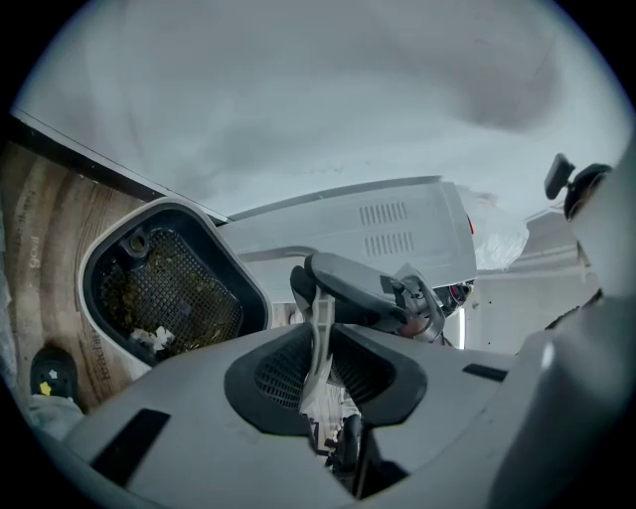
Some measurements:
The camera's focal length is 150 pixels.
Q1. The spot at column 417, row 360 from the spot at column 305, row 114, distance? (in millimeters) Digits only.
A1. 283

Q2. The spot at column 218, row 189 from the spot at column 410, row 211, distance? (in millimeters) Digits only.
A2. 463

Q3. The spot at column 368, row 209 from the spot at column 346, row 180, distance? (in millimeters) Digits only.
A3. 89

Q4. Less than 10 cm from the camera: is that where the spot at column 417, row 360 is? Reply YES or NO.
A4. YES

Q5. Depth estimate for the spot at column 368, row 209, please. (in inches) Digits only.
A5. 13.7

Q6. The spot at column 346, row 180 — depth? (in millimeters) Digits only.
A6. 343

